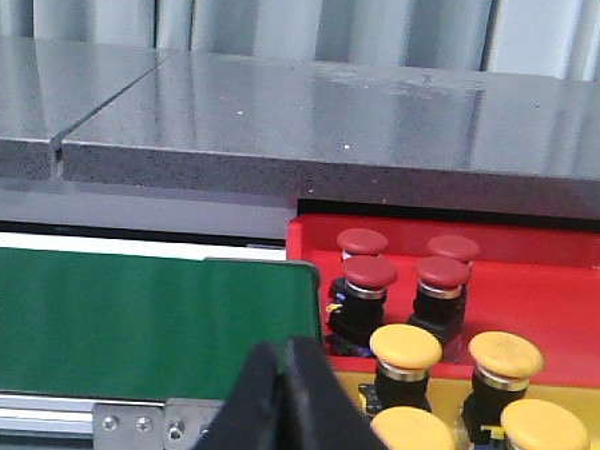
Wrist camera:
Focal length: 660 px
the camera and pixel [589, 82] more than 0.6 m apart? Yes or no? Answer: Yes
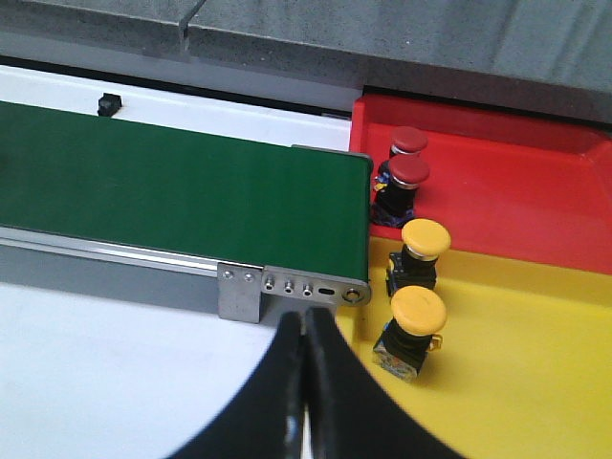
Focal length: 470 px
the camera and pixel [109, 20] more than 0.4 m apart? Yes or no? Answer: Yes
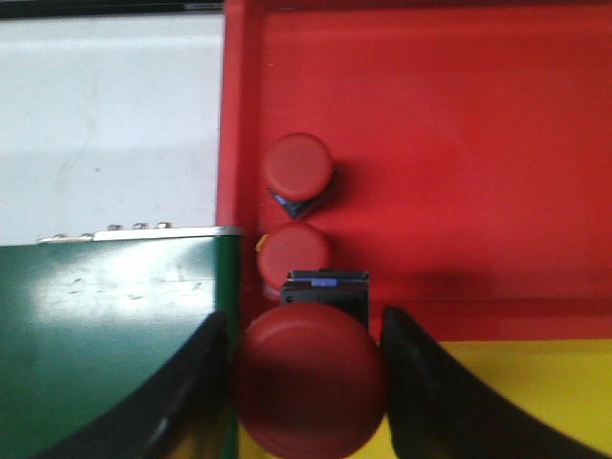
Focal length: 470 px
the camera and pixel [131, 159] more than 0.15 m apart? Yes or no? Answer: Yes
